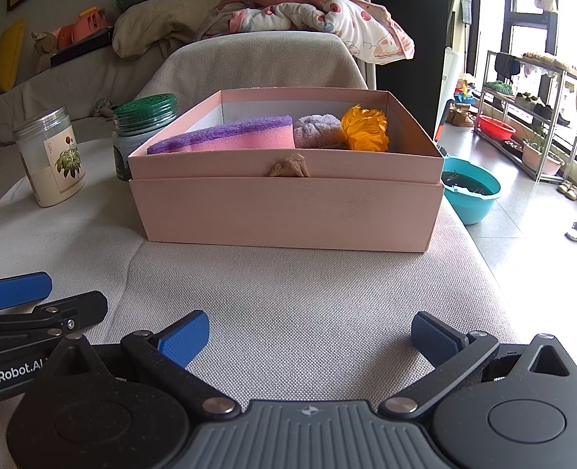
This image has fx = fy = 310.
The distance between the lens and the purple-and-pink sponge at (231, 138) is 20 cm.
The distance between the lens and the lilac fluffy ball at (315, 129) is 26 cm.
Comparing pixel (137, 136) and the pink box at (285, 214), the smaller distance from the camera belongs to the pink box at (285, 214).
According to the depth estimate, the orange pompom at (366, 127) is 21 cm from the camera.
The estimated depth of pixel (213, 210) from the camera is 19 cm.
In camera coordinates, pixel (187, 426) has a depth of 5 cm.
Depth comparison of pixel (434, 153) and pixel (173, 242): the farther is pixel (173, 242).
